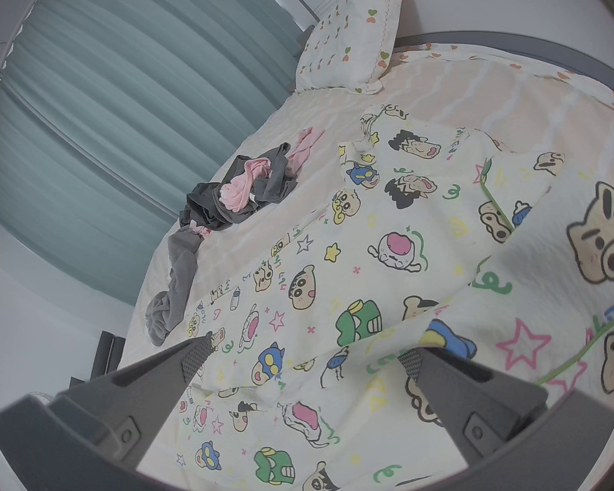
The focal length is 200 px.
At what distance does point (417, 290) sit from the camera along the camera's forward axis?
148 mm

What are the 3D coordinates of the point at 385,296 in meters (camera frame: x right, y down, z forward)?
(0.069, 0.044, 0.165)

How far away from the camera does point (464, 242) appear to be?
13.3cm

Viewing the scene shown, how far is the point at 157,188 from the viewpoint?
1257 millimetres

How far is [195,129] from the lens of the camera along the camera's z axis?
1109 millimetres

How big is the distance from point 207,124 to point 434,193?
1.464 m

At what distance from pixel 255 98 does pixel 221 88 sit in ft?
0.778

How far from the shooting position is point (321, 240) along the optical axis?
24.6 cm

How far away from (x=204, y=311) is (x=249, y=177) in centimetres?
28.7

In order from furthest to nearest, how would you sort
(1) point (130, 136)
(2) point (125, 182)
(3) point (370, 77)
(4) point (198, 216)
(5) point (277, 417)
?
(2) point (125, 182)
(1) point (130, 136)
(4) point (198, 216)
(3) point (370, 77)
(5) point (277, 417)

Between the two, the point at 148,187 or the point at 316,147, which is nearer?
the point at 316,147

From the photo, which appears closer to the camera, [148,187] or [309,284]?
[309,284]

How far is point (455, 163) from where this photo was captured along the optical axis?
16.4cm

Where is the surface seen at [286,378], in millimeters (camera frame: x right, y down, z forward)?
(-18, 125, 163)

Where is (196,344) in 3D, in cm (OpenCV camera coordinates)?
(-5.1, 4.7, 7.7)

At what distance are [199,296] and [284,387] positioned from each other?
12.62 inches

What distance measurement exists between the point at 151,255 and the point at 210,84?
1.598 meters

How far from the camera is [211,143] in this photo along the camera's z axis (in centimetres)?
121.0

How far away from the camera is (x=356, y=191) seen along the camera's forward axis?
0.234 m

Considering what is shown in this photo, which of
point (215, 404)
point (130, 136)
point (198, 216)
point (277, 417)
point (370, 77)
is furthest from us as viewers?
point (130, 136)

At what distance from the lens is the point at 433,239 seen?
146mm

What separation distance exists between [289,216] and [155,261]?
127.2cm

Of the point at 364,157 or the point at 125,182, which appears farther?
the point at 125,182
